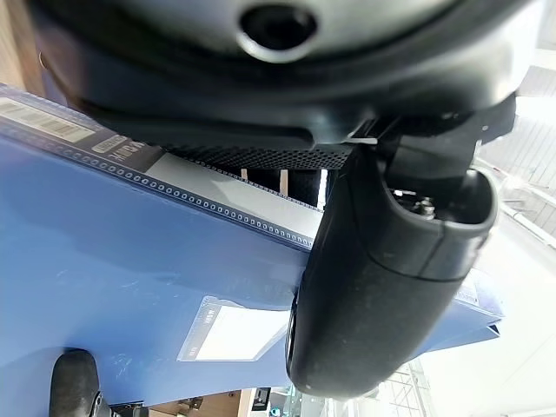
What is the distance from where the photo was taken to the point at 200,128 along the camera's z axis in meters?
0.061

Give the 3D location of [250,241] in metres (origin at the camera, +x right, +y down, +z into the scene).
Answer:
(-0.013, 0.008, 0.088)

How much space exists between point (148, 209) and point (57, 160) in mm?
27

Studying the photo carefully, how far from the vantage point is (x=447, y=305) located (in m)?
0.073

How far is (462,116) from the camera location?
0.056 meters

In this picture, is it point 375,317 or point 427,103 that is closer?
point 427,103

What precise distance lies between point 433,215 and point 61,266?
0.428ft

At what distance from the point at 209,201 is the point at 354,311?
5.4 centimetres

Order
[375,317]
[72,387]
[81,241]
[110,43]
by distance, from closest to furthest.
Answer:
[110,43] < [375,317] < [81,241] < [72,387]

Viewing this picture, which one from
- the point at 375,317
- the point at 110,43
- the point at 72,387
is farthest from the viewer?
the point at 72,387

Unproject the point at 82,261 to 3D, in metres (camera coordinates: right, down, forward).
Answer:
(-0.079, 0.016, 0.102)

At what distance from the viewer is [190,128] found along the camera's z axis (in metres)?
0.061

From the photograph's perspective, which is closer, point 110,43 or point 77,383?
point 110,43

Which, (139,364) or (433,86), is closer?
(433,86)

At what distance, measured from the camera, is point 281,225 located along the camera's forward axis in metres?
0.091

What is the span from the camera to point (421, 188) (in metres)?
0.064

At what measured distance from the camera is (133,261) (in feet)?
0.334

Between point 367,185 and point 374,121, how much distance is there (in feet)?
0.047

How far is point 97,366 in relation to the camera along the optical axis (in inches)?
6.03

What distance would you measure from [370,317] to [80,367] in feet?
0.488

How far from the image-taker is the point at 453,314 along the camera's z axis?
0.126 m

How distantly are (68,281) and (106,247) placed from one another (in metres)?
0.031

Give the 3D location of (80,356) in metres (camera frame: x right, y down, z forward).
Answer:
(-0.109, 0.072, 0.138)
